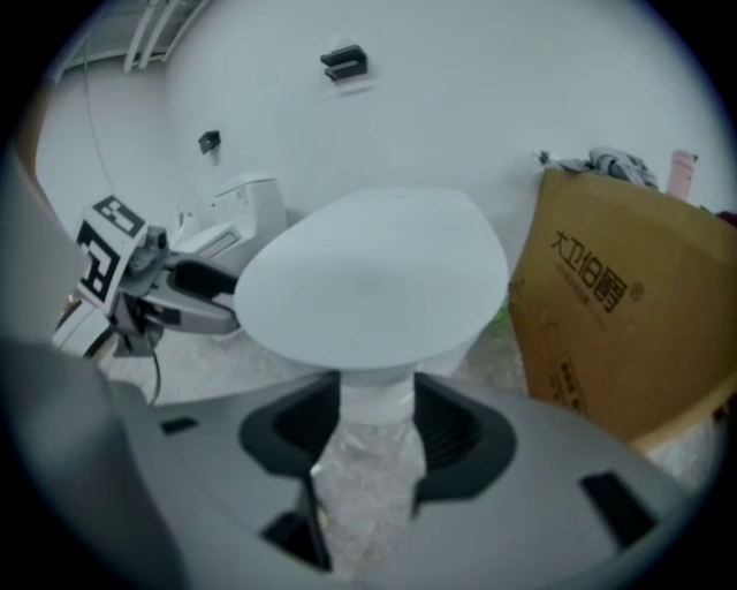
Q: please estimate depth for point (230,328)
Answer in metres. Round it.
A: 0.14
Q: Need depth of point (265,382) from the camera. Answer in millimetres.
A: 545
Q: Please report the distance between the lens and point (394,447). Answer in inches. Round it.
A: 15
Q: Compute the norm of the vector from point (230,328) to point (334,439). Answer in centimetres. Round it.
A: 48
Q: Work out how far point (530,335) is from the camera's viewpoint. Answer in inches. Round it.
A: 20
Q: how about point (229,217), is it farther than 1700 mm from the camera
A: no
